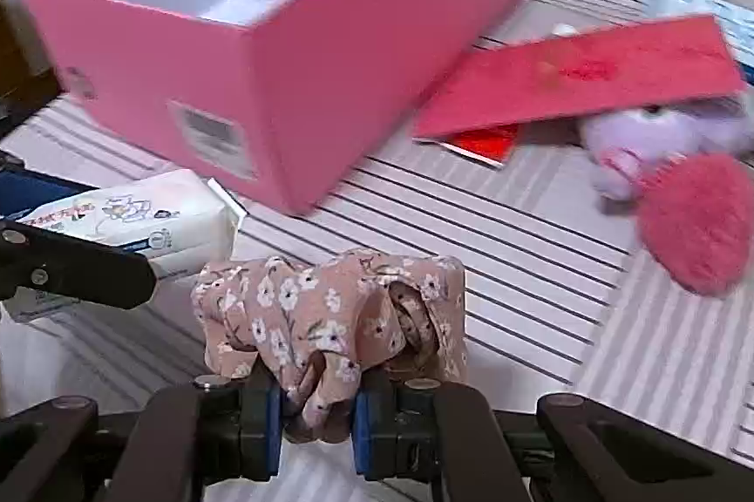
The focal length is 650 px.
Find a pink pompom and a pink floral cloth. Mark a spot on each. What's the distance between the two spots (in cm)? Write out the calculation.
Pink pompom: at (696, 218), depth ≈ 22.7 cm
Pink floral cloth: at (319, 324), depth ≈ 11.5 cm
Gap in the image plane ≈ 15.3 cm
Depth gap = 22.7 − 11.5 = 11.2 cm
Straight-line distance = √(gap in the image plane² + depth gap²) = √(15.3² + 11.2²) = 19.0 cm
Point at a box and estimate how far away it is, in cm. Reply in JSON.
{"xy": [270, 96], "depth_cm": 26.6}
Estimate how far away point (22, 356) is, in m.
0.283
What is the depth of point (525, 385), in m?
0.233
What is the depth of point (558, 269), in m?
0.269
